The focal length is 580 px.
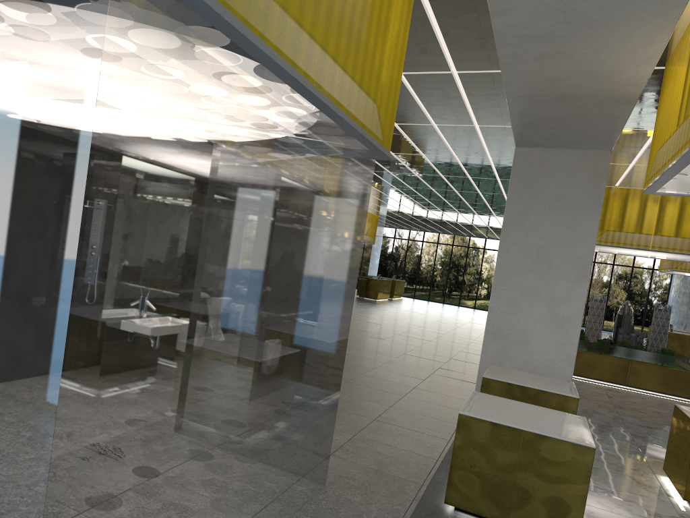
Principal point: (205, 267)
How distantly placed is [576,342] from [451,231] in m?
36.8

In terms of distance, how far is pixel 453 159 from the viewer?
16.5 meters

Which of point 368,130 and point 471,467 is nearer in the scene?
point 368,130

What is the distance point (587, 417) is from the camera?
12.4 meters

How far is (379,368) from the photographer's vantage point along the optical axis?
14.7 m

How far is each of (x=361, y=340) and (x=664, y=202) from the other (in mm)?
9500

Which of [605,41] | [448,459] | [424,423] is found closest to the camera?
[605,41]

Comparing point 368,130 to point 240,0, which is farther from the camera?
point 368,130

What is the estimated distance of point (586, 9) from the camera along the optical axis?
218 inches

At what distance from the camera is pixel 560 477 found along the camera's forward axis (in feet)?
19.4

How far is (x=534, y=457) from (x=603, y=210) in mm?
14629

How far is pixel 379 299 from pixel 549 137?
3255 cm

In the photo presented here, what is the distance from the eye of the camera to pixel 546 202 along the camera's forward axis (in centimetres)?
1127

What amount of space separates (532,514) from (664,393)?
14999 mm

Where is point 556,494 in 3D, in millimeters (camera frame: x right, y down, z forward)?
(3616, 2341, 5938)

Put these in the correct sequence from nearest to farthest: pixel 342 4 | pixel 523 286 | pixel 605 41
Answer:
pixel 342 4 → pixel 605 41 → pixel 523 286

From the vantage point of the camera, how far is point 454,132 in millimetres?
13310

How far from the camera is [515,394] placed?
8764mm

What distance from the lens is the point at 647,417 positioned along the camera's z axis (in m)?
13.3

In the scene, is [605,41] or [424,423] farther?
[424,423]

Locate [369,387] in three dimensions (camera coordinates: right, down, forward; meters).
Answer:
(3.51, 2.56, 12.33)

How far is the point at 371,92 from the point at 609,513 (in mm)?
6025

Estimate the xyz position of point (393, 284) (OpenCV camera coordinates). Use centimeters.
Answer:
(1476, 130, 4519)
